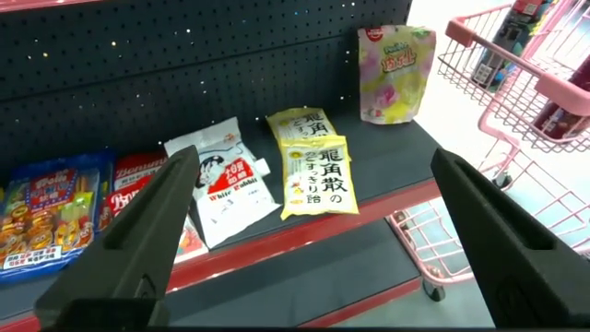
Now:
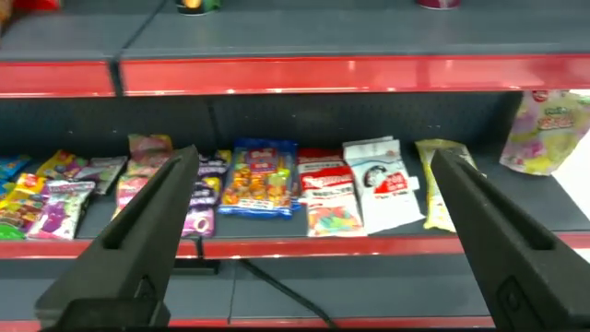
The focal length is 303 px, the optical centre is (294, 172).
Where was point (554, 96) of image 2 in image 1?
[388, 32]
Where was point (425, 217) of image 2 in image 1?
[281, 205]
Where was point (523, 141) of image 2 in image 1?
[374, 89]
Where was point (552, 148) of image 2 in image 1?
[404, 90]
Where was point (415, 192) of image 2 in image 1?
[264, 178]
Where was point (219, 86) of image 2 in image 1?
out of view
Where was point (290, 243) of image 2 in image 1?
hidden
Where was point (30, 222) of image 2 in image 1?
out of view
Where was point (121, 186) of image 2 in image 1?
out of view
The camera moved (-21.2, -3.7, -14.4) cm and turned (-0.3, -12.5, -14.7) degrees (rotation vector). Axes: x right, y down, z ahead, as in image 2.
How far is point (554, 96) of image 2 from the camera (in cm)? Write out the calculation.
Same point in image 1: (388, 32)
Lens distortion: small
Corrected for the turn = (388, 32) rotated by (0.3, 12.5, 14.7) degrees = (505, 55)
Parallax in x = 505 - 554 = -49 px
Pixels from centre = 505 - 294 = 211 px
Depth = (focal length * move right - pixels from centre * move ahead) / parallax = (303 * (-21.2) - 211 * (-14.4)) / (-49) = (-6423.6 - (-3038.4)) / (-49) = -3385.2 / (-49) = 69.1 cm
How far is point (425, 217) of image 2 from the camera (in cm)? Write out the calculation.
Same point in image 1: (281, 205)
Lens distortion: small
Corrected for the turn = (281, 205) rotated by (0.3, 12.5, 14.7) degrees = (339, 208)
Parallax in x = 339 - 425 = -86 px
Pixels from centre = 339 - 294 = 45 px
Depth = (focal length * move right - pixels from centre * move ahead) / parallax = (303 * (-21.2) - 45 * (-14.4)) / (-86) = (-6423.6 - (-648)) / (-86) = -5775.6 / (-86) = 67.2 cm
